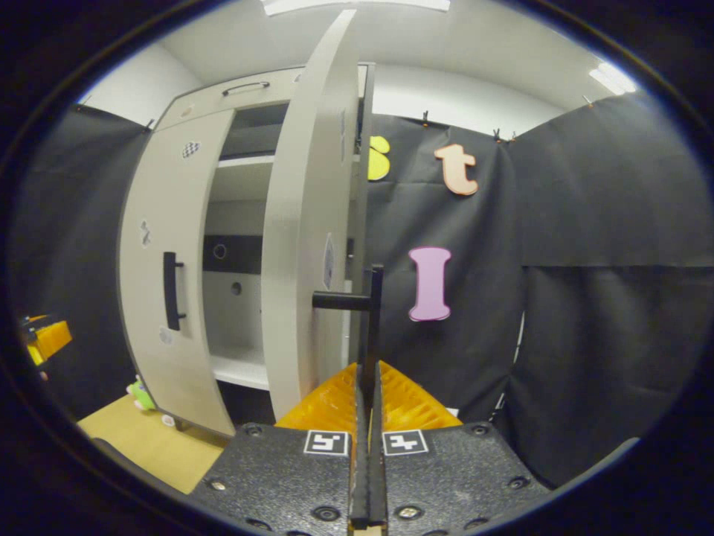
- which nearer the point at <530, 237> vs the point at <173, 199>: the point at <173, 199>
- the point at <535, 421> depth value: 605mm
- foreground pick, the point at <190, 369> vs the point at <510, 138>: the point at <190, 369>
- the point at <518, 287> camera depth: 858mm
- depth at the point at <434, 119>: 897mm
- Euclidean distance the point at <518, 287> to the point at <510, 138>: 886mm
